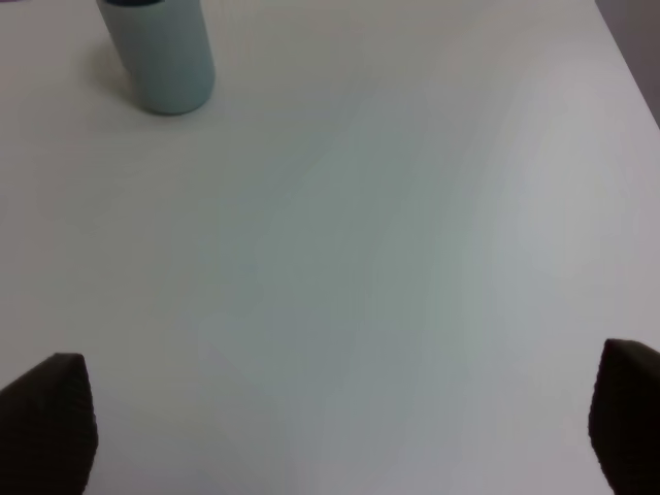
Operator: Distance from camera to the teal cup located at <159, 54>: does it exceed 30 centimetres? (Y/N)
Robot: Y
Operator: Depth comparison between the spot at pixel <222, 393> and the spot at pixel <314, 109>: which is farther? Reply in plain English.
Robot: Seen from the camera, of the spot at pixel <222, 393> and the spot at pixel <314, 109> the further one is the spot at pixel <314, 109>.
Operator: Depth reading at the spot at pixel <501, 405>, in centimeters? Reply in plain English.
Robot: From the viewpoint of this photo, the spot at pixel <501, 405> is 35.4 centimetres away.
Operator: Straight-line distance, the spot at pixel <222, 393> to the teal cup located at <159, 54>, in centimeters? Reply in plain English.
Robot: Straight-line distance, the spot at pixel <222, 393> to the teal cup located at <159, 54>: 23.3 centimetres.
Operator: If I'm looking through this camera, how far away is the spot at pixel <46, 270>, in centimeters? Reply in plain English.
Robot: Measured from the camera, the spot at pixel <46, 270> is 40.0 centimetres away.
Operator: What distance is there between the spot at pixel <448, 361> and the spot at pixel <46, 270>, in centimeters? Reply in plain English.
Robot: The straight-line distance between the spot at pixel <448, 361> and the spot at pixel <46, 270> is 25.5 centimetres.
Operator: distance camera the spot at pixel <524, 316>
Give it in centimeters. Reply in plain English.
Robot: The spot at pixel <524, 316> appears at a camera distance of 39.0 centimetres.
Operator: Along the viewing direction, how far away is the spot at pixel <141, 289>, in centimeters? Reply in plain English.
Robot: The spot at pixel <141, 289> appears at a camera distance of 39.3 centimetres.
